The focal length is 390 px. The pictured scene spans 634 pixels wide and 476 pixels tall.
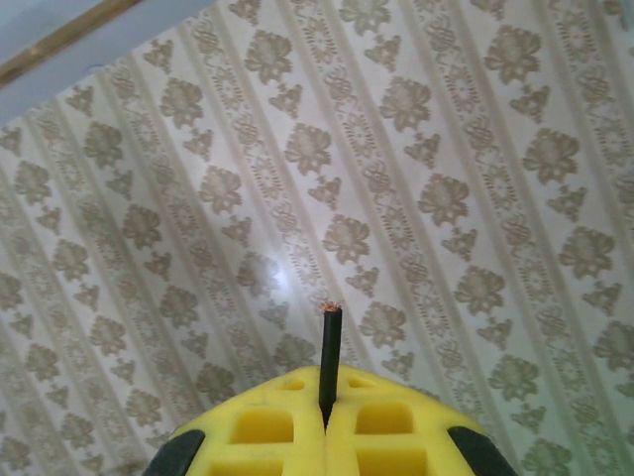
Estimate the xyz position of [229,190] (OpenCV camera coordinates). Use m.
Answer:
(-0.130, -0.067, 0.557)

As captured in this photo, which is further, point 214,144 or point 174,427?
point 174,427

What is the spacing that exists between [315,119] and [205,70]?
6.67 inches

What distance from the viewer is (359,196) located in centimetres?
53.1

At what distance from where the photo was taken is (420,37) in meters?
0.49

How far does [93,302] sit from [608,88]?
0.79 meters

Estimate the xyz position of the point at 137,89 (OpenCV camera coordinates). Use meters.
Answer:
(-0.263, -0.213, 0.553)

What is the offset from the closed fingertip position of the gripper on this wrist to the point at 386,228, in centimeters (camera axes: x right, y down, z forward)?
(9.1, -4.8, 43.9)

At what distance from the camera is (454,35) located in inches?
18.96

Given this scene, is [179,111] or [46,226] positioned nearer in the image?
[179,111]

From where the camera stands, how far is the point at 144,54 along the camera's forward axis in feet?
1.78

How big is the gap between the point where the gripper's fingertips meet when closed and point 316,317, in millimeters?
481

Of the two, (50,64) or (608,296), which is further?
(50,64)

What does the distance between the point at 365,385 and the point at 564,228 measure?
0.52 m

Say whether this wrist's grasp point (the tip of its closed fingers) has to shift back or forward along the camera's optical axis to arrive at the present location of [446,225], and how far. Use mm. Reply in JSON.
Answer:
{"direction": "forward", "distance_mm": 425}

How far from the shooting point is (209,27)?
1.720 ft

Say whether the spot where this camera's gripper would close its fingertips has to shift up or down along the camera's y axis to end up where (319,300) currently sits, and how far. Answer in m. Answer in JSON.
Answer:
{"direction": "down", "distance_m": 0.056}

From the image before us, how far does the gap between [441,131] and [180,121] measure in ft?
1.19

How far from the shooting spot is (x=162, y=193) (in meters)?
0.57

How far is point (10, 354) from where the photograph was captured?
0.66 metres

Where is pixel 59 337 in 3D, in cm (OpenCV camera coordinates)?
(-43.4, 16.7, 63.9)

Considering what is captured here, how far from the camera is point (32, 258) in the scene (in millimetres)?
623

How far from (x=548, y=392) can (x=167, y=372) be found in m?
0.57

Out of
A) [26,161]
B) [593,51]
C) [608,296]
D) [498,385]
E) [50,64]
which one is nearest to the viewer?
[593,51]

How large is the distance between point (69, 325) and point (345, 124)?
1.800ft

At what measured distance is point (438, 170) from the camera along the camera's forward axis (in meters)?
0.51

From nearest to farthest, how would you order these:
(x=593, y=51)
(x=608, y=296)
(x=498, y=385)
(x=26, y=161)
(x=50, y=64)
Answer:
(x=593, y=51) → (x=608, y=296) → (x=498, y=385) → (x=26, y=161) → (x=50, y=64)
